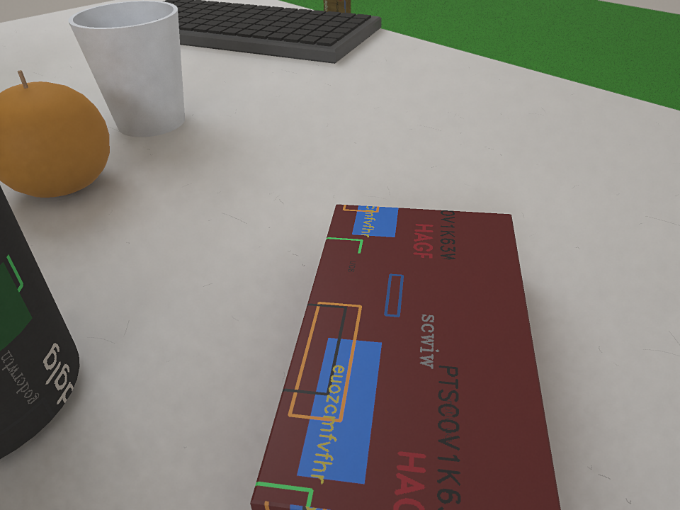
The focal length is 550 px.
Operator: Check whether the distance from the camera to the keyboard @ <273, 30> is below 1.1 meters. (yes/no)
Robot: yes
Operator: How far does the cup @ <135, 63> lie from the point of view of this shot (meters)? Answer in a sentence.
Robot: It's about 0.394 meters away.
Operator: the depth at point <385, 52> (meters)? Answer in a sentence.
Robot: The camera is 0.580 meters from point <385, 52>.
Operator: Depth estimate for point <15, 259>, please. (Unit: meters) Tell me briefly.
Robot: Approximately 0.194 meters.
